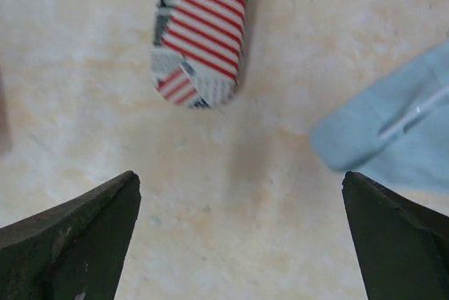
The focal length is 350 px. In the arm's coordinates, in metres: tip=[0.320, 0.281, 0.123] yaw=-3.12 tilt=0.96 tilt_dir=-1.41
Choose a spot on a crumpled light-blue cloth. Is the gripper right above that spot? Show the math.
Crumpled light-blue cloth: pixel (448, 129)
Going straight down, the gripper lands at: (273, 170)
Error right in the picture ≈ 0.119 m
Error up in the picture ≈ 0.028 m
Picture right, in the arm's axes = (cos(yaw), sin(yaw)) = (cos(-3.12), sin(-3.12)) = (-1.000, -0.022)
Picture up, in the arm's axes = (-sin(yaw), cos(yaw)) = (0.022, -1.000)
Move = error right × picture right + error up × picture up = 0.119 × (-1.000, -0.022) + 0.028 × (0.022, -1.000) = (-0.118, -0.031) m
Target = tip + move = (0.320, 0.281) + (-0.118, -0.031) = (0.202, 0.250) m
Length of the move = √((-0.118)² + (-0.031)²) = 0.122 m
Lined up (within 0.02 m)? 0.122 ≥ 0.02, so no
